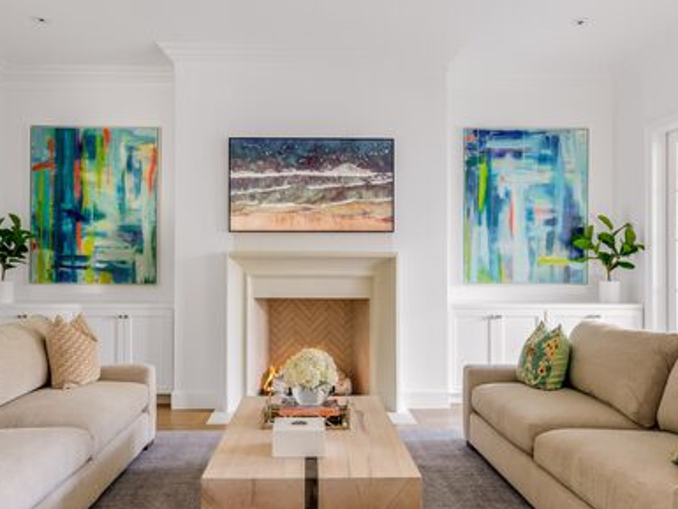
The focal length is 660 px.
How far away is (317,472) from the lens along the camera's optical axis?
8.01 ft

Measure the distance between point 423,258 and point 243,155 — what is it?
164 centimetres

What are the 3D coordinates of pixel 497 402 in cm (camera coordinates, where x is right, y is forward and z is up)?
(85, 357, -80)

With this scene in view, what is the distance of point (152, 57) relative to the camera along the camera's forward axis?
5.37m

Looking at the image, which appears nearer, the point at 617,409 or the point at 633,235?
the point at 617,409

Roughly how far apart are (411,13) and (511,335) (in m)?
2.73

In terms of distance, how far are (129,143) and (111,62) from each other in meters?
0.69

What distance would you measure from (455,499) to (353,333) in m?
2.40

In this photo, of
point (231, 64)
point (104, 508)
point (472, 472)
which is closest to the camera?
point (104, 508)

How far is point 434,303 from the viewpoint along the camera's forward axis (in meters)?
5.28

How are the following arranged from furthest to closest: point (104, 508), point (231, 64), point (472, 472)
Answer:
point (231, 64) > point (472, 472) > point (104, 508)

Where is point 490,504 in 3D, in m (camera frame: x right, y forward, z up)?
(0.71, 3.13, -1.19)

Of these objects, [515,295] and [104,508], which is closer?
[104,508]

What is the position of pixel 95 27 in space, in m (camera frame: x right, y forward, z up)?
(-1.76, 4.70, 1.64)

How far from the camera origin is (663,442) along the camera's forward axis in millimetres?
2687

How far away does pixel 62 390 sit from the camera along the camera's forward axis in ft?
12.1

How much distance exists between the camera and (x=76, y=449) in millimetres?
2789

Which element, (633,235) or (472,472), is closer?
(472,472)

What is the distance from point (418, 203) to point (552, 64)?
5.82 feet

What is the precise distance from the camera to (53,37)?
4.94 m

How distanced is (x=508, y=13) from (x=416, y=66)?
0.92 metres

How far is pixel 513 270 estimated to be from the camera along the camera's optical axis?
5.91 meters

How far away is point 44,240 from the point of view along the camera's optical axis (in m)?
5.66
